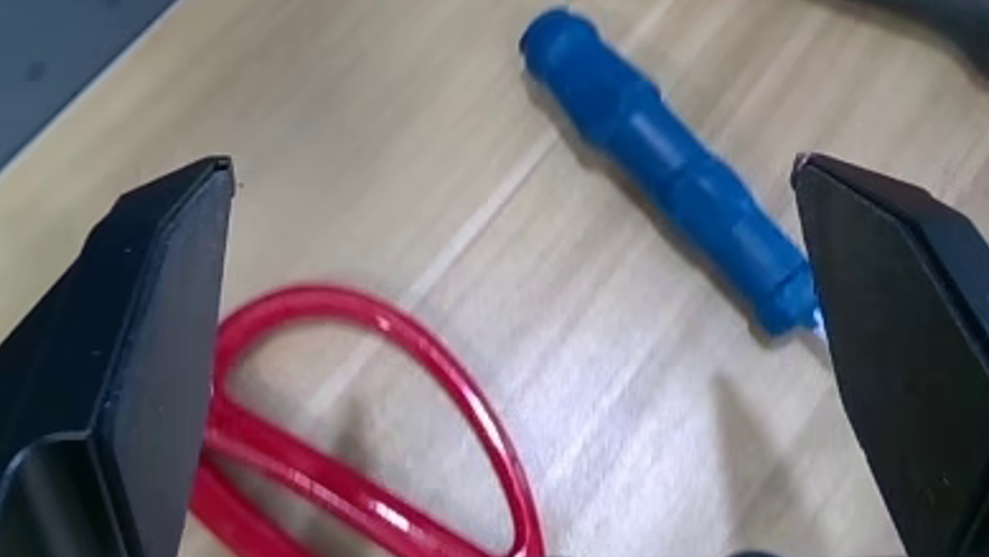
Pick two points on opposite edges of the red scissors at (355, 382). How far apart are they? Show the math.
Real size: about 5.4 cm
Edges: (348, 289), (368, 538)
Size in the image = sqrt((368 - 348)^2 + (538 - 289)^2) = 250 px
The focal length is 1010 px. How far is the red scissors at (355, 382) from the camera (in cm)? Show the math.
Depth = focal length * real size / size in the image = 1010 * 5.4 / 250 = 21.8 cm
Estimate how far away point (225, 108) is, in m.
0.258
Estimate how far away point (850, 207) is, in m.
0.116
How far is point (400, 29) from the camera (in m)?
0.260
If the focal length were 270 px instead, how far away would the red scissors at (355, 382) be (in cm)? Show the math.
Depth = focal length * real size / size in the image = 270 * 5.4 / 250 = 5.8 cm
